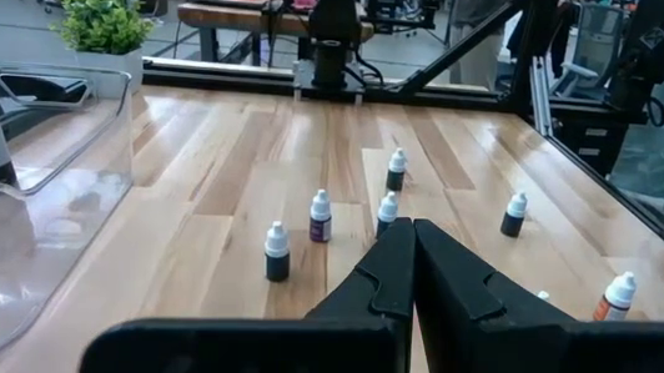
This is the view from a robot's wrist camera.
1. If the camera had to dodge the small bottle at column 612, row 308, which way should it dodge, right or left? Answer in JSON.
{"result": "left"}
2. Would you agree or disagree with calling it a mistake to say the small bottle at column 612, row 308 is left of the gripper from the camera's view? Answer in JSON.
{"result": "agree"}
